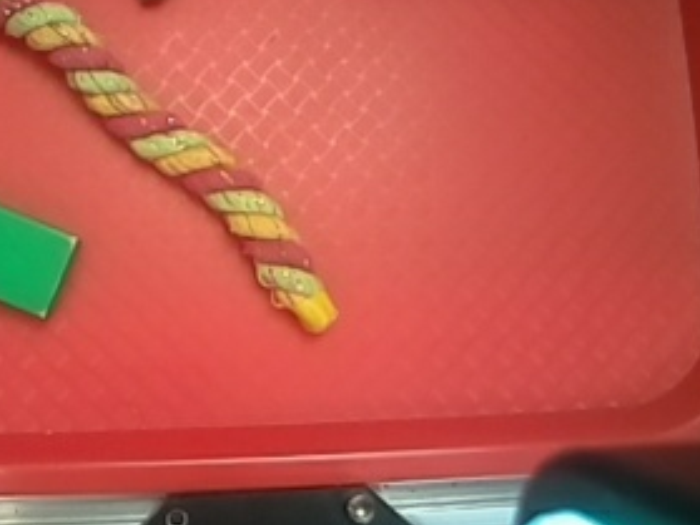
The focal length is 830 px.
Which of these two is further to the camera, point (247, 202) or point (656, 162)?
point (656, 162)

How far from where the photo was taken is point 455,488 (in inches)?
11.59

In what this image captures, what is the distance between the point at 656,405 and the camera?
0.997 feet

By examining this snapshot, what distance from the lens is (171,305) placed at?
278 mm

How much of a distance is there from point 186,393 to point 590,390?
0.459ft

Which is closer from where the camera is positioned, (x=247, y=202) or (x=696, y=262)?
(x=247, y=202)

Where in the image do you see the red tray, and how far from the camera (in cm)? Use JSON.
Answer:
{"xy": [196, 433], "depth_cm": 27.5}

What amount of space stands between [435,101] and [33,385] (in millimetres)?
171

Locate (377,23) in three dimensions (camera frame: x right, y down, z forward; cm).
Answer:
(1.1, -8.5, 29.9)

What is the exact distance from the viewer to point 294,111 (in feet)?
0.954

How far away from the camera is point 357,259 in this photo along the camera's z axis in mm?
291

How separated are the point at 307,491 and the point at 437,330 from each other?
71mm

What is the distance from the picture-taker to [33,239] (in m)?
0.258

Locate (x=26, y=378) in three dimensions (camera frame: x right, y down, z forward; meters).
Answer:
(-0.108, 0.040, 0.268)

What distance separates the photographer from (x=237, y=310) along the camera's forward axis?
282mm

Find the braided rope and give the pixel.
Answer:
(104,89)

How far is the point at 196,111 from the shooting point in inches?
11.21

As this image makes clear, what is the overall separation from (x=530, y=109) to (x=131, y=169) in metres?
0.143
